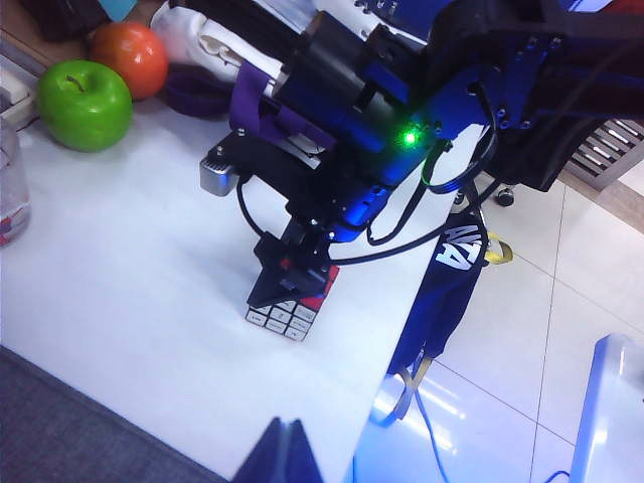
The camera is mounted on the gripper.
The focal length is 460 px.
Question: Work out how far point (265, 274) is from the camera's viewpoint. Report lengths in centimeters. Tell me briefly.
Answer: It's 36.8 cm away.

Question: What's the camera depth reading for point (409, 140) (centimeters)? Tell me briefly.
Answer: About 27.9 cm.

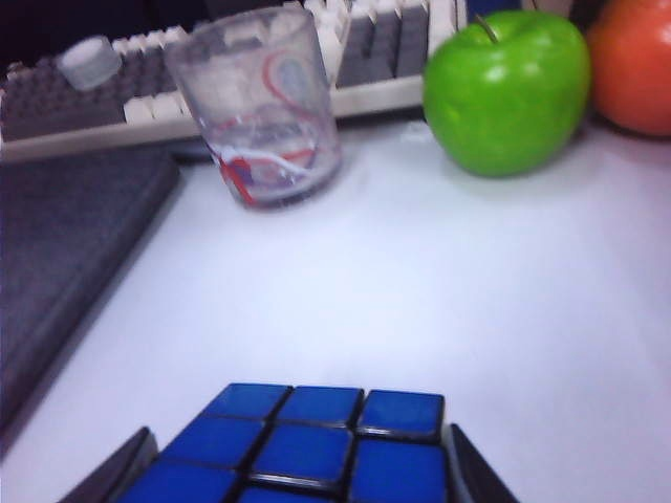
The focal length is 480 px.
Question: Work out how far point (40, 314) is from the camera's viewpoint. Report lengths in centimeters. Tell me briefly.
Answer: It's 22.4 cm away.

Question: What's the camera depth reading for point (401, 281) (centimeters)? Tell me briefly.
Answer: About 21.7 cm.

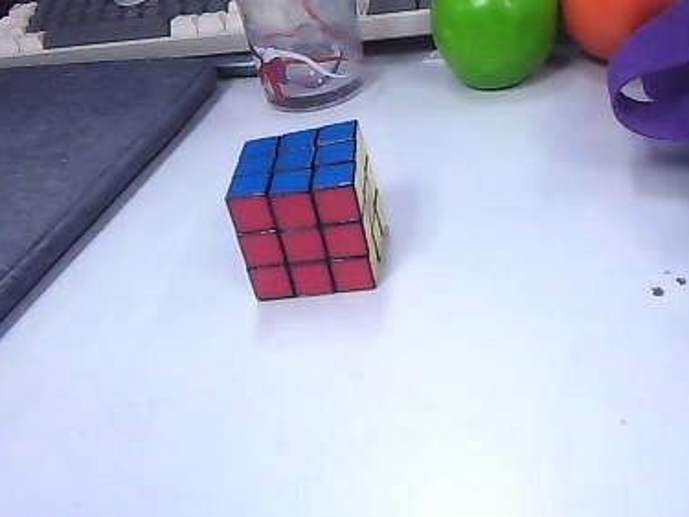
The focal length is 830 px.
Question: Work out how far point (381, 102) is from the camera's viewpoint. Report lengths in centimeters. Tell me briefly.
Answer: It's 55.7 cm away.

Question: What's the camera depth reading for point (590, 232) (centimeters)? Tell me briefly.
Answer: About 38.4 cm.

